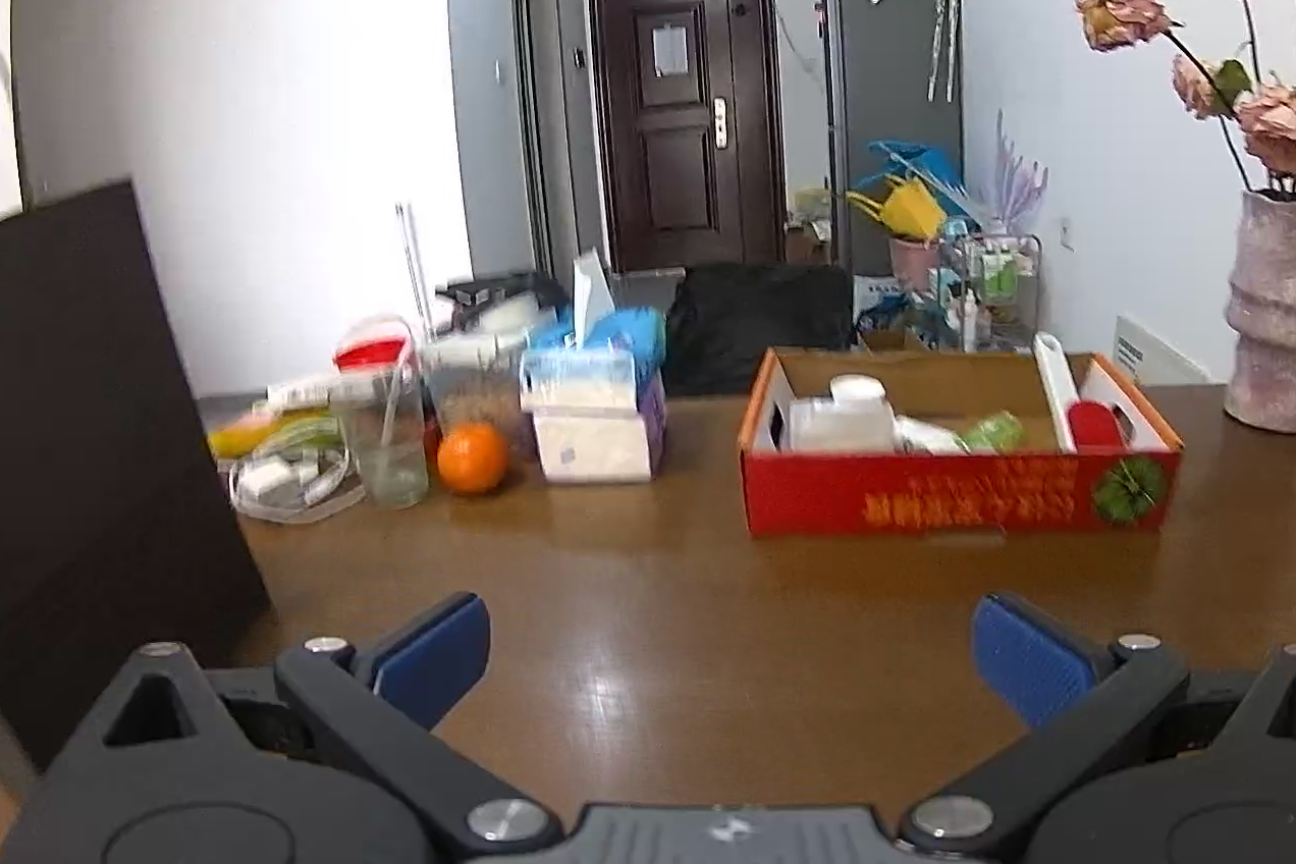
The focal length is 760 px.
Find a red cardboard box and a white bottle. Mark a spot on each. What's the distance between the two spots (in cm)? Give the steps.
Red cardboard box: pixel (941, 499), depth ≈ 52.3 cm
White bottle: pixel (845, 419), depth ≈ 59.7 cm
Offset across the image ≈ 8.2 cm
Depth offset = 59.7 - 52.3 = 7.4 cm
Straight-line distance = √(offset across the image² + depth offset²) = √(8.2² + 7.4²) = 11.0 cm
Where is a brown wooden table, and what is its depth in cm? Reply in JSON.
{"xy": [696, 648], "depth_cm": 44.2}
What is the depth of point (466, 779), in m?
0.07
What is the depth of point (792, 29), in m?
4.32
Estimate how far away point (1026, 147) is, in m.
2.17
